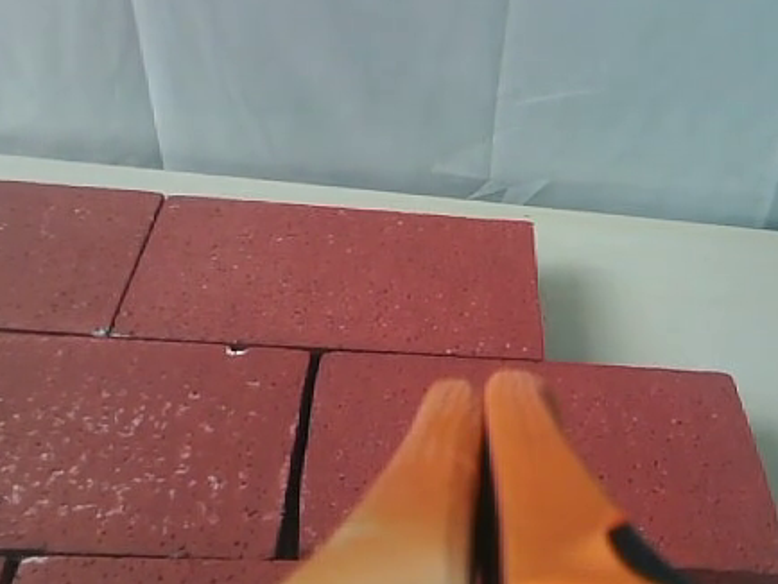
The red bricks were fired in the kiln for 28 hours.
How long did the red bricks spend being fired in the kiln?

28 hours

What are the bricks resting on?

A pale, off-white flat surface

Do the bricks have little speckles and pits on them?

Yes, they do.

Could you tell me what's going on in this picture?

A gripper with orange fingers is held over reddish bricks laid in staggered rows on a pale surface, with a light grey-blue sheet behind them.

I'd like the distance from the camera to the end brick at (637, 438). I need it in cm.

46.6 centimetres

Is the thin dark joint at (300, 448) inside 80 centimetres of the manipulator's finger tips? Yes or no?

Yes

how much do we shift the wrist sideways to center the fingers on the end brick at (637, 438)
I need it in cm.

Right by 8.1 centimetres

